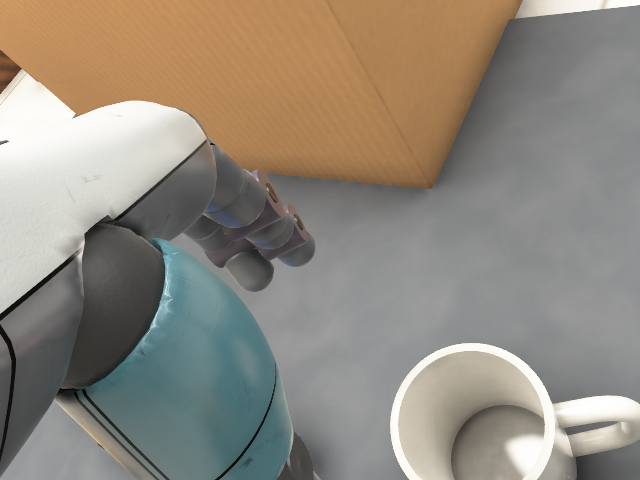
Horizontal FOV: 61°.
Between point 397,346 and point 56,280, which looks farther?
point 397,346

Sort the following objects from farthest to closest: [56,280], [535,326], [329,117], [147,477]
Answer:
1. [329,117]
2. [535,326]
3. [147,477]
4. [56,280]

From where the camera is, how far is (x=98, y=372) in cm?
9.2

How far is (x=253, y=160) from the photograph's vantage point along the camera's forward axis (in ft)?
1.86

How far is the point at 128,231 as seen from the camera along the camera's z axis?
0.334ft

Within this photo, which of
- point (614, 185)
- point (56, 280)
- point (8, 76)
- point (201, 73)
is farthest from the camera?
point (8, 76)

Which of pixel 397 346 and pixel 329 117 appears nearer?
pixel 397 346

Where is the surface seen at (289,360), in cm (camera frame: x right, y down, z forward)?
(-2.4, 9.6, 43.3)

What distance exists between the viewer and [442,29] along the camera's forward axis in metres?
0.43

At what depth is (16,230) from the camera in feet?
0.26

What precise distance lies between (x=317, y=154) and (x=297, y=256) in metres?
0.26

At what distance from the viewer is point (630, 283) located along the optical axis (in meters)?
0.34

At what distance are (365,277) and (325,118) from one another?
132 mm

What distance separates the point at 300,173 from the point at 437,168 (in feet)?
0.48

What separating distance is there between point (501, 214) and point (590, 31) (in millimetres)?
193

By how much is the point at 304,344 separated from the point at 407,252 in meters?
0.11

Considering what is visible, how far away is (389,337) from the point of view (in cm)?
40.0

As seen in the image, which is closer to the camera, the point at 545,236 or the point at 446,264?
the point at 545,236

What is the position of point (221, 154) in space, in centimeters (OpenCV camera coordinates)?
(-3.1, -2.7, 16.9)

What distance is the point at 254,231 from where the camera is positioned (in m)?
0.21

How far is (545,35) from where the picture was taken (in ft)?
1.61

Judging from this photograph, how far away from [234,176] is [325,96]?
250 mm

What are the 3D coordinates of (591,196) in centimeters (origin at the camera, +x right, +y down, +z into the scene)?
(19.1, -3.1, 38.3)
